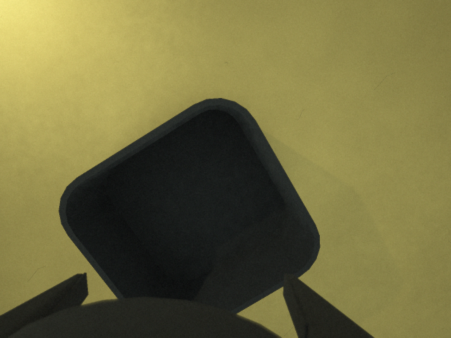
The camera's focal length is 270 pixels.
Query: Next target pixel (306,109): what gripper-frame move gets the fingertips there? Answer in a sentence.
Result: The three-part move needed to put the fingertips on pixel (306,109) is 8 cm to the right, 6 cm up and 14 cm forward.
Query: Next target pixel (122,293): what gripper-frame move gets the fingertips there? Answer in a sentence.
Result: The three-part move needed to put the fingertips on pixel (122,293) is 5 cm to the left, 5 cm down and 7 cm forward.
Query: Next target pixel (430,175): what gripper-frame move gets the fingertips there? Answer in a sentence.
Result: The three-part move needed to put the fingertips on pixel (430,175) is 20 cm to the right, 0 cm up and 14 cm forward.
